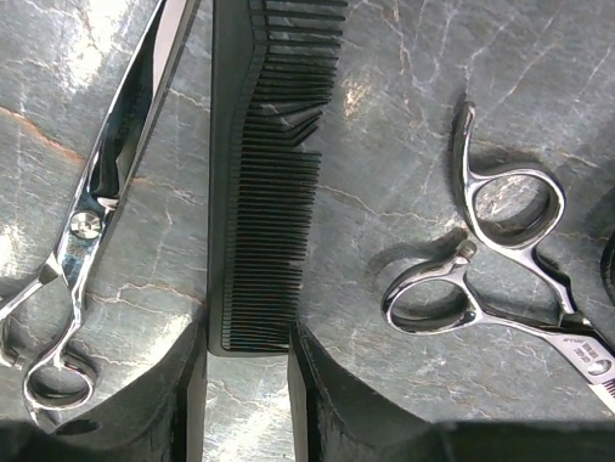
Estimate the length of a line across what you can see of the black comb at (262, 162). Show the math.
Real size ≈ 2.7 cm
Endpoints: (211, 162), (319, 164)
Apparent size = √((319 − 211)² + (164 − 162)²) = 108 px
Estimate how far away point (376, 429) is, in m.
0.068
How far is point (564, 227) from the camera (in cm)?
12.9
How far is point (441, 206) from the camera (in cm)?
12.6
